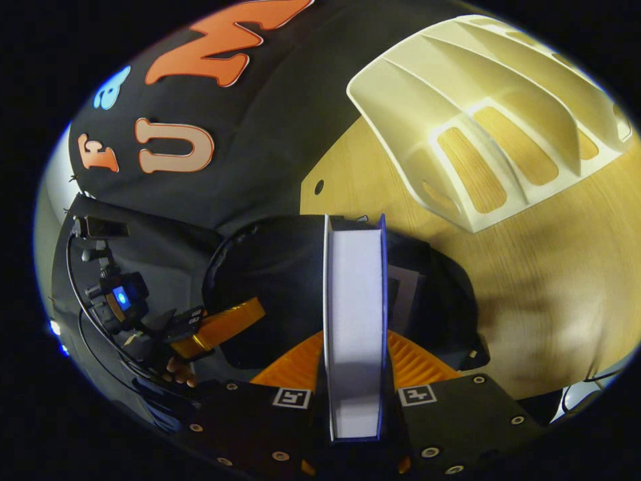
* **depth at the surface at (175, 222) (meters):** 0.837
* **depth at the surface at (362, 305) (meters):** 0.118
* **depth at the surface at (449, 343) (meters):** 0.190
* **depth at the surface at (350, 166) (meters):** 0.519
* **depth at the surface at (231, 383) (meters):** 0.066
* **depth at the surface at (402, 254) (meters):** 0.274
